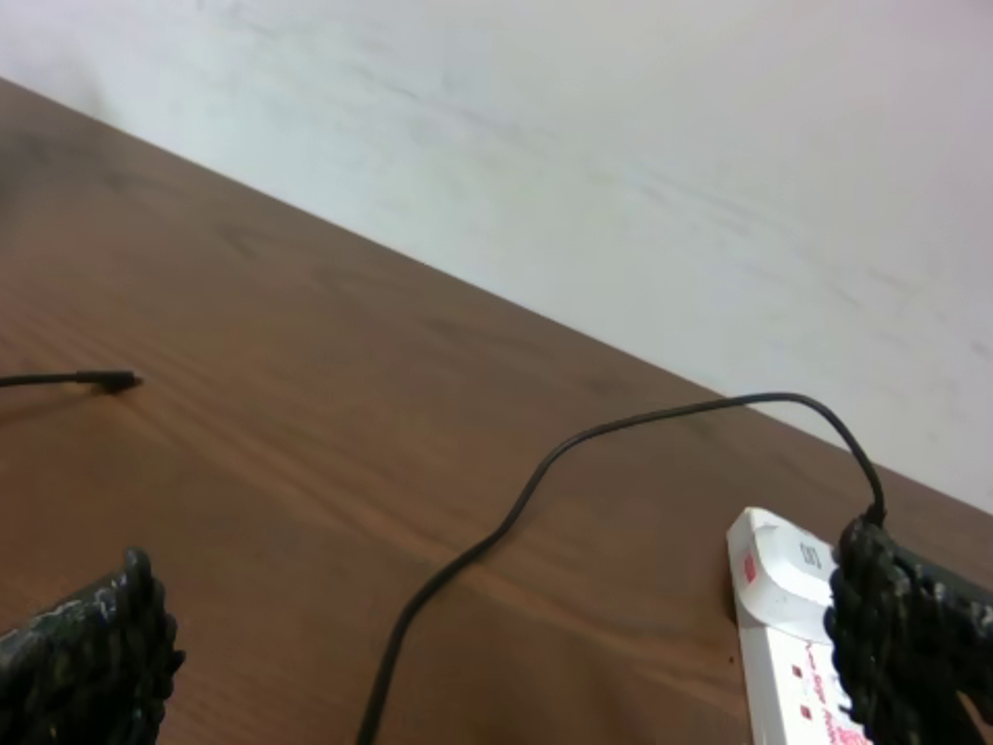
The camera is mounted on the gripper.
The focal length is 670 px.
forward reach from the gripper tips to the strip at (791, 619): 17 cm
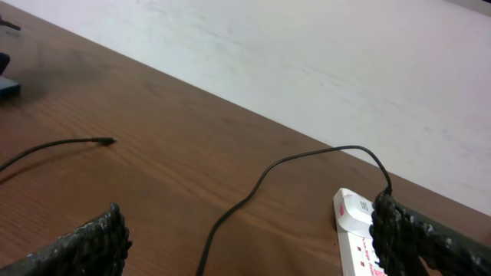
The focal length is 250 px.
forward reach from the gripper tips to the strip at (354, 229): 18 cm
